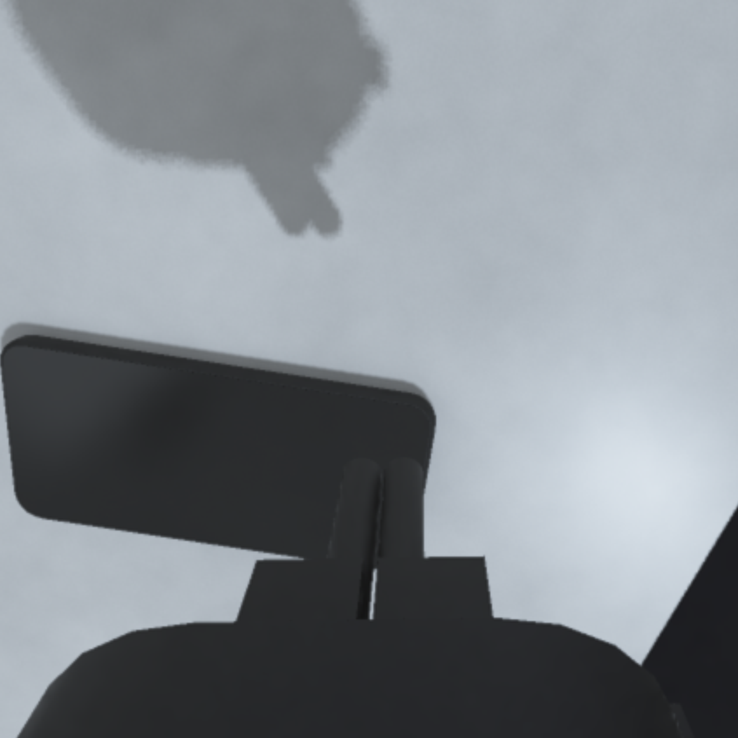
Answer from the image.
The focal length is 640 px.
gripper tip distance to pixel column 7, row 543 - 0.203 m.
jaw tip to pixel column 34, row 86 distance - 0.166 m.
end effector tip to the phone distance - 0.108 m.
